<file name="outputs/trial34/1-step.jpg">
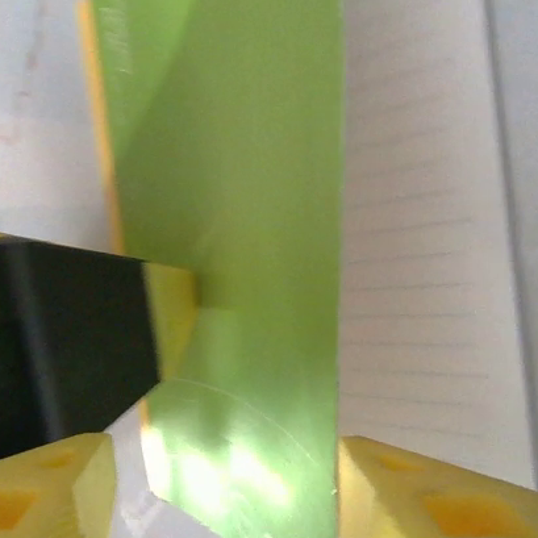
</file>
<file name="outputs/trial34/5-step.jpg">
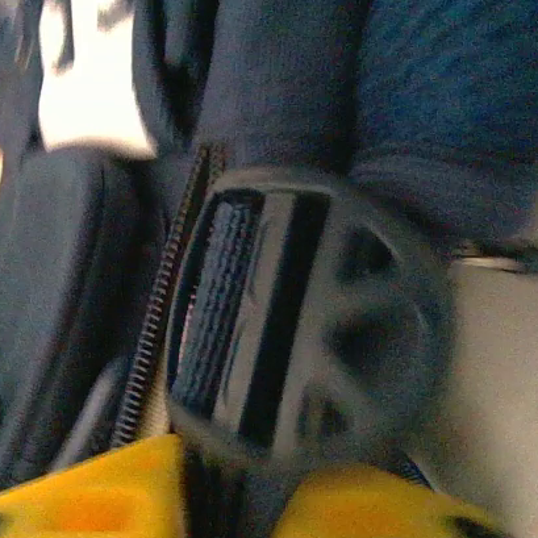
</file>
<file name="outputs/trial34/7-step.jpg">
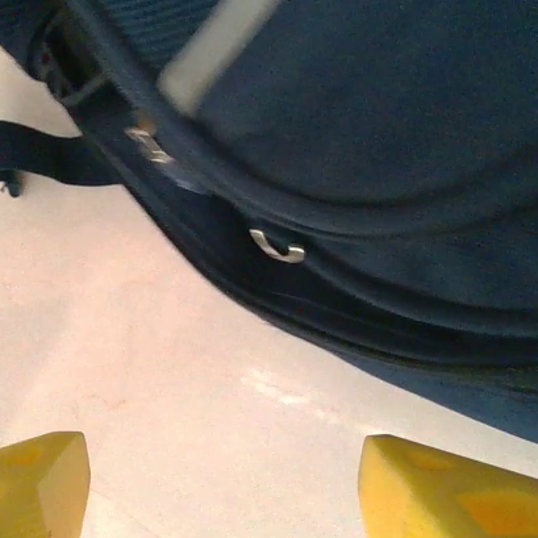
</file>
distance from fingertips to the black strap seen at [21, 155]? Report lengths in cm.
approximately 18.0 cm

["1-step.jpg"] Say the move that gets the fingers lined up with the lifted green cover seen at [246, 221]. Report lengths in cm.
right 0.8 cm, up 1.0 cm

